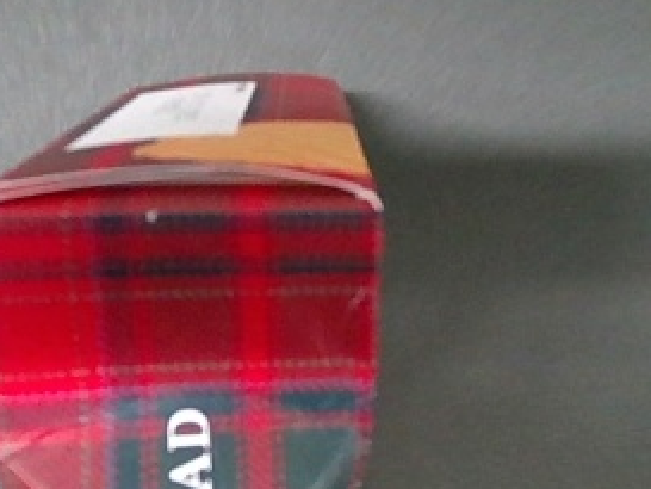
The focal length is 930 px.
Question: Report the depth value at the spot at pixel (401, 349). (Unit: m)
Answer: 0.216 m

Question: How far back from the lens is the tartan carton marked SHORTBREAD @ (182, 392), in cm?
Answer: 8.7 cm

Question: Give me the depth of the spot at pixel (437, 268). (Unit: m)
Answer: 0.213 m

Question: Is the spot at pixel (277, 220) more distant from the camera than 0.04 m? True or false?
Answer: true

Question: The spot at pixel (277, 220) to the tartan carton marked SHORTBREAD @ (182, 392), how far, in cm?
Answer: 1.9 cm

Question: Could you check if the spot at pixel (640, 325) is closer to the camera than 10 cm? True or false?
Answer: false

